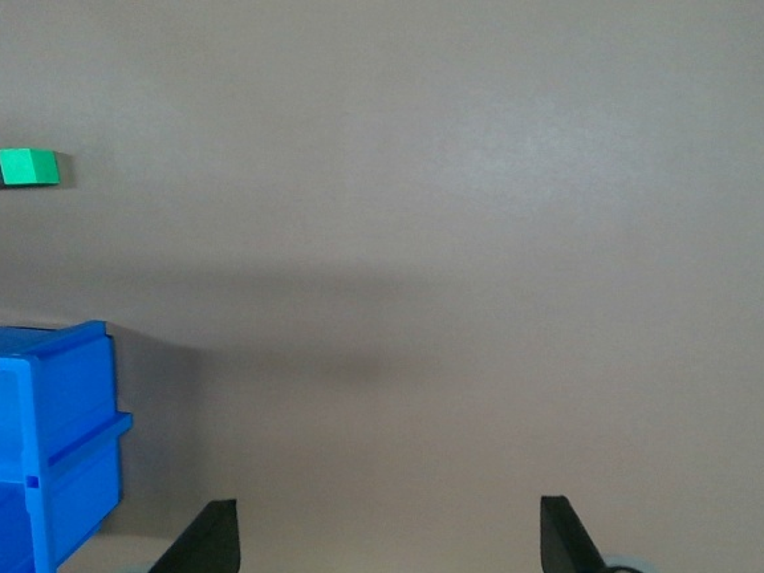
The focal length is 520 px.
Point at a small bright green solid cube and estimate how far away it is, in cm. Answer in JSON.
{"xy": [27, 166], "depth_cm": 54.1}
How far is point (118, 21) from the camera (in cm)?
53.8
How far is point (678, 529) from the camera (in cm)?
63.3
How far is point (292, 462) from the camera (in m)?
0.641
